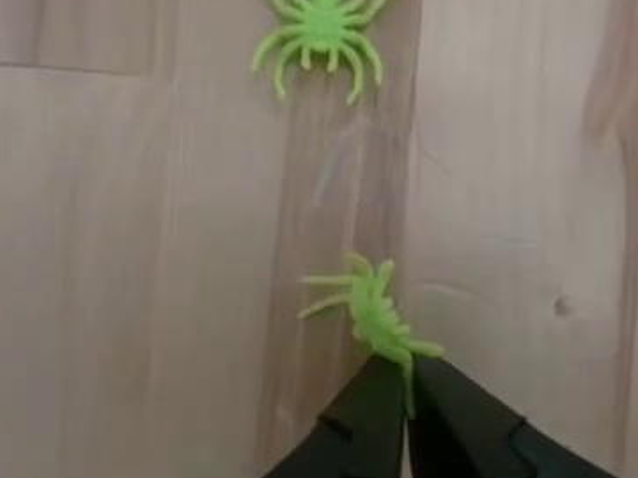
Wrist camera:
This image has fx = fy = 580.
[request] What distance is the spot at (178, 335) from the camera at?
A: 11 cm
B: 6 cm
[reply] A
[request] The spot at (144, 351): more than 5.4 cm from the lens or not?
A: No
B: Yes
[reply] B
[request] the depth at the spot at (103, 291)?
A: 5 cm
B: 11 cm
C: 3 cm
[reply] B
